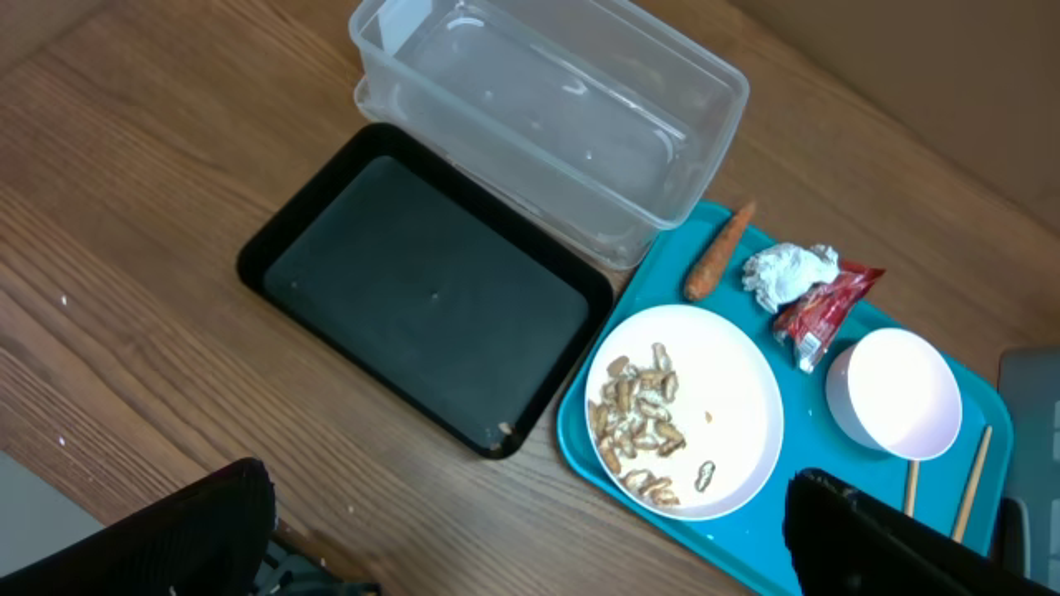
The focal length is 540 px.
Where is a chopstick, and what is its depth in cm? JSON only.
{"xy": [987, 432], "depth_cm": 54.4}
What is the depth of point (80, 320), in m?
0.415
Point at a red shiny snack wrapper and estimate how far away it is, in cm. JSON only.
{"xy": [812, 320], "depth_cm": 51.4}
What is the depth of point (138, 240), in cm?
44.0
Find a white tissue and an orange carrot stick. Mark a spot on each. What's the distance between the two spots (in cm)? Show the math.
White tissue: pixel (785, 267), depth ≈ 51.2 cm
Orange carrot stick: pixel (704, 278), depth ≈ 50.4 cm
Offset across the image ≈ 8.1 cm
Depth offset = 51.2 - 50.4 = 0.8 cm
Straight-line distance = √(offset across the image² + depth offset²) = √(8.1² + 0.8²) = 8.1 cm
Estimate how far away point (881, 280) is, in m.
0.579
